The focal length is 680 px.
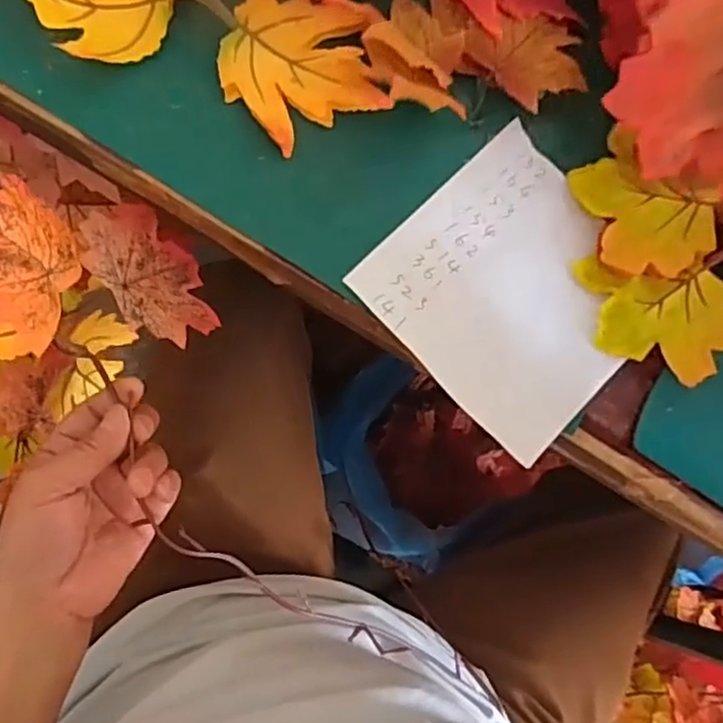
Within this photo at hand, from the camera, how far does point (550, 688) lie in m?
0.57

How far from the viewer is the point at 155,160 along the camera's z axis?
350 millimetres

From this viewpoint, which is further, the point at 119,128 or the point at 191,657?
the point at 191,657

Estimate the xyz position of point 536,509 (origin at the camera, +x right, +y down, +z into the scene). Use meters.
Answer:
(0.174, 0.151, 0.715)

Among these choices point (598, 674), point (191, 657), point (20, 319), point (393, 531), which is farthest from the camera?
point (393, 531)

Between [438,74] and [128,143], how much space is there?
164mm

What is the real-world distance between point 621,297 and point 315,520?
30.2 cm

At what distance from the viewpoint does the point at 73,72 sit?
347mm

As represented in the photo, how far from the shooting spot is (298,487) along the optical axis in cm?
56.0

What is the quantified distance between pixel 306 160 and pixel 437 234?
0.08 m

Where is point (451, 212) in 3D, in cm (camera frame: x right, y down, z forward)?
(4.8, -8.2, 39.0)

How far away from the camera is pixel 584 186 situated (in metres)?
0.41

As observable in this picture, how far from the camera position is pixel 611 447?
0.39 meters

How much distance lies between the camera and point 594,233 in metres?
0.40

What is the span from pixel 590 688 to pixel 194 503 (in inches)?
14.19

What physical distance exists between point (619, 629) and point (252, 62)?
0.54 meters

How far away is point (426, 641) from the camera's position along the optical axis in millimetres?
480

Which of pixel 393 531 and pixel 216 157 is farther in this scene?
pixel 393 531

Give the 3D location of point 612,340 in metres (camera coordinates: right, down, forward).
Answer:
(0.137, -0.011, 0.397)

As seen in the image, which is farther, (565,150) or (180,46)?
(565,150)

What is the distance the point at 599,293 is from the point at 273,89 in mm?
212

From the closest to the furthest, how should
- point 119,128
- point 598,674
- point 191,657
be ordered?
point 119,128 < point 191,657 < point 598,674

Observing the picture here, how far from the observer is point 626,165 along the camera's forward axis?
41.1 centimetres
